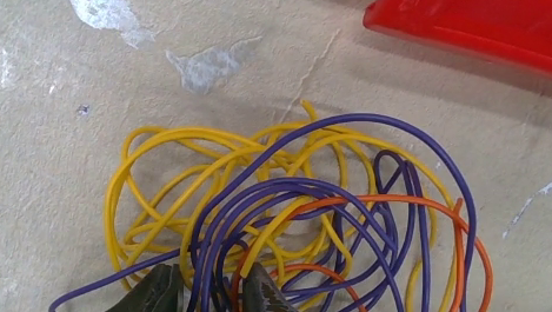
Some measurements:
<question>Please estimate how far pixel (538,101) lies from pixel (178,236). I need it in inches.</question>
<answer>Close to 6 in.</answer>
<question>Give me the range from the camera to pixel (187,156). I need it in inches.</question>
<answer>Its depth is about 6 in.</answer>
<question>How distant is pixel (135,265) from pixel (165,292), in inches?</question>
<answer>Looks like 2 in.</answer>
